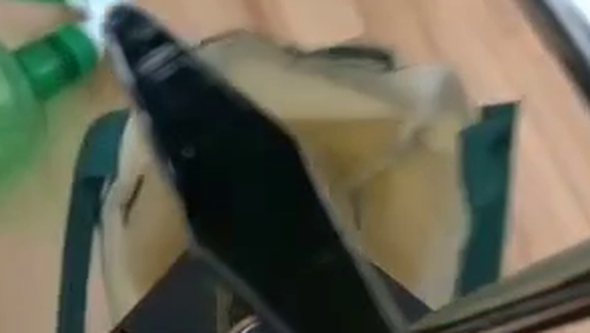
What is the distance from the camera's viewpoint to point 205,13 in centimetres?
39.6

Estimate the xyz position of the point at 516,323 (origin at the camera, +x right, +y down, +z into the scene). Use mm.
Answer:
(22, 16, 71)

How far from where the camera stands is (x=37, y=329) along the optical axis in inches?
13.33

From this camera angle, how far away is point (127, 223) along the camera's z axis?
0.185 m

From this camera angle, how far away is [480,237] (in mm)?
220

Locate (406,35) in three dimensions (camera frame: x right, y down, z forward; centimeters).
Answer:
(6.3, -7.7, 39.6)

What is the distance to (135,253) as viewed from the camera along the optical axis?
187 millimetres

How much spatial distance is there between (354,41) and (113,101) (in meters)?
0.147

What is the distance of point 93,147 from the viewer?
0.710 feet

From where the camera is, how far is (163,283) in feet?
0.281

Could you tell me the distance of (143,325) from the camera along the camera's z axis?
72 mm

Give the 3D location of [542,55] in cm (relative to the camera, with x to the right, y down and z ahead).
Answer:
(13.9, -6.3, 39.5)

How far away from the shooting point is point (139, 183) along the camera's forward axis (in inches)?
7.19

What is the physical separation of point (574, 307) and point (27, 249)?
1.104ft
